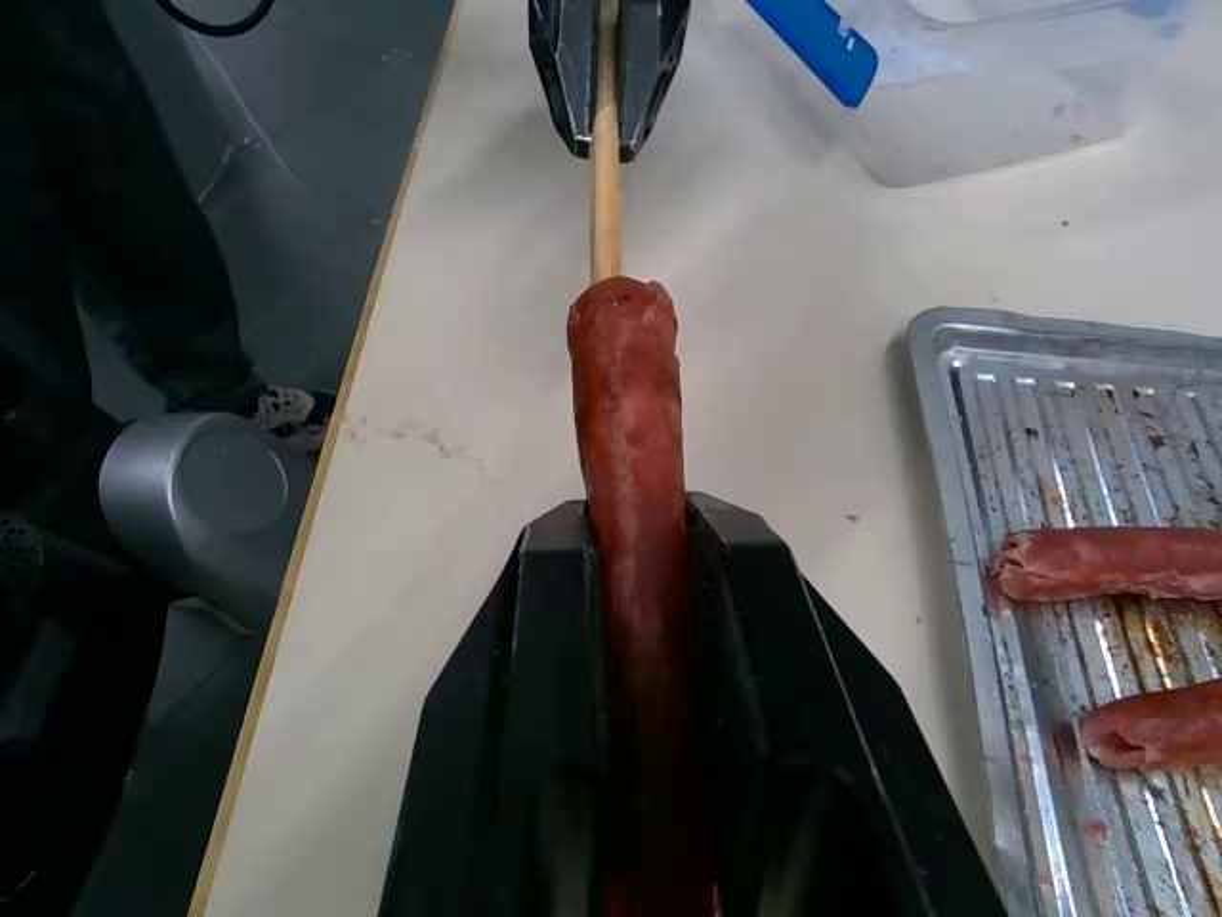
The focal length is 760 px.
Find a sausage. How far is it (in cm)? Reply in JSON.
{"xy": [1041, 564], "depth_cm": 18.4}
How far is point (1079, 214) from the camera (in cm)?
28.6
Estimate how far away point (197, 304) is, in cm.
91.0
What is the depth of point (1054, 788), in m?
0.17
